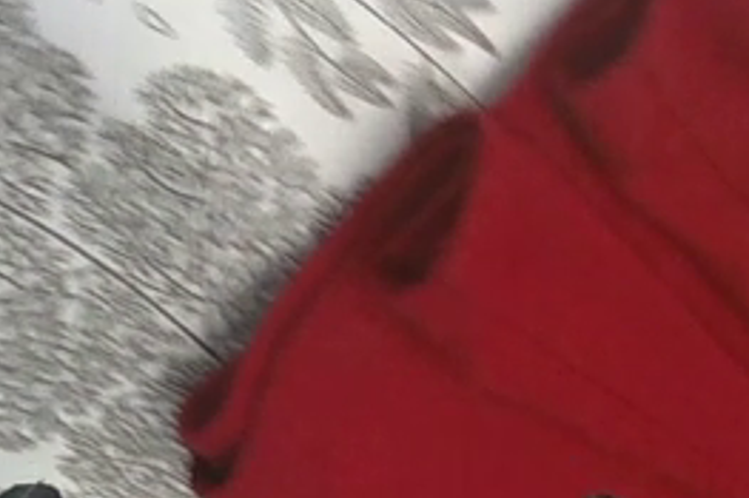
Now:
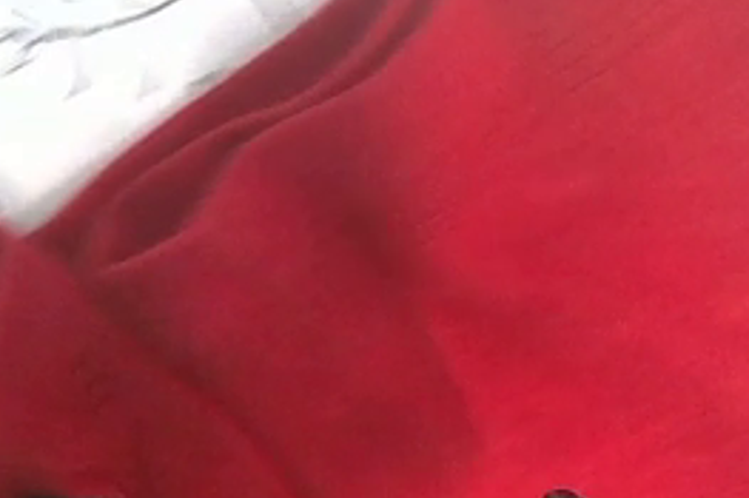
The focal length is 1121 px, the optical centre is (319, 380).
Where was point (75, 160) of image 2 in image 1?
[548, 4]
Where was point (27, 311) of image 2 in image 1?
[528, 114]
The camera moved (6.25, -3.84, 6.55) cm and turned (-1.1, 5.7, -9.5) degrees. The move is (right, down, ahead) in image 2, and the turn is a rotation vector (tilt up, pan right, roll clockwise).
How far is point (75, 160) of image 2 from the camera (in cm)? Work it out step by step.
Same point in image 1: (548, 4)
Lens distortion: small
Corrected for the turn = (548, 4) rotated by (1.1, -5.7, 9.5) degrees = (495, 20)
Parallax in x = 495 - 75 = 420 px
Pixels from centre = 495 - 319 = 176 px
Depth = (focal length × move right - pixels from centre × move ahead) / parallax = (1121 × 6.25 - 176 × 6.55) / 420 = (7006.25 - 1152.8) / 420 = 5853.45 / 420 = 13.9 cm
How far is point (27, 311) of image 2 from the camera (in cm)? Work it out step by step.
Same point in image 1: (528, 114)
Lens distortion: small
Corrected for the turn = (528, 114) rotated by (1.1, -5.7, 9.5) degrees = (458, 124)
Parallax in x = 458 - 27 = 431 px
Pixels from centre = 458 - 319 = 139 px
Depth = (focal length × move right - pixels from centre × move ahead) / parallax = (1121 × 6.25 - 139 × 6.55) / 431 = (7006.25 - 910.45) / 431 = 6095.8 / 431 = 14.1 cm
